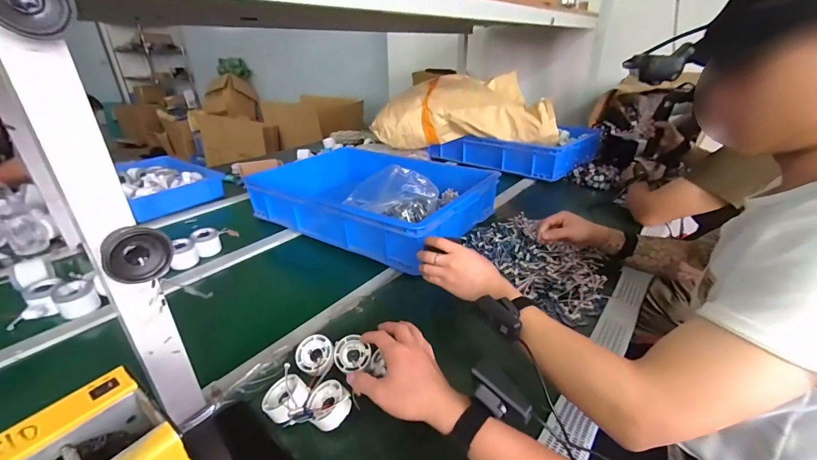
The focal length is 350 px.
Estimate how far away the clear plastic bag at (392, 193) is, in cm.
86.3
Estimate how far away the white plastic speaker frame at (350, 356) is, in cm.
52.1
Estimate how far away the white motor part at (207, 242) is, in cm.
84.0
